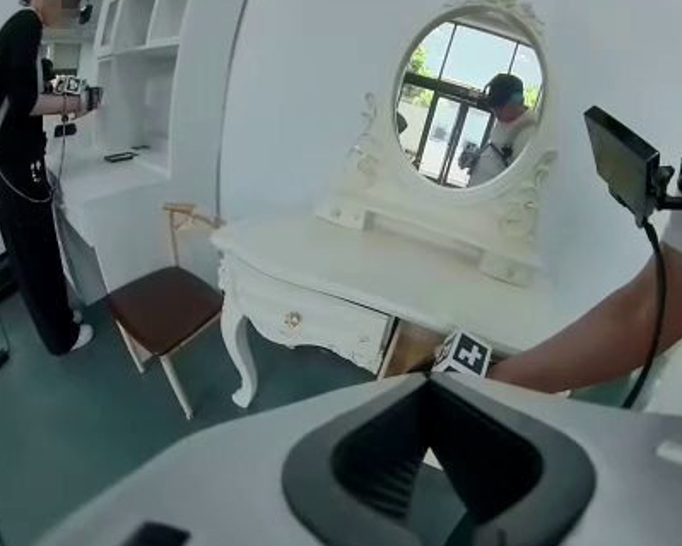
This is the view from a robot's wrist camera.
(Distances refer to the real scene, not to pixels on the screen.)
### How far is the spot at (368, 52) from the spot at (363, 211)?
Around 20.3 inches

### ok so the spot at (426, 172) and the spot at (378, 291), which one is further away from the camera in this shot
The spot at (426, 172)

### The spot at (363, 211) is further than the spot at (404, 312) by how much?
Around 9.3 inches

### Please verify whether the lens is less than 50 inches from the spot at (368, 52).
Yes

### Which of the spot at (636, 118) or the spot at (590, 290) is the shorter distance from the camera?
The spot at (636, 118)

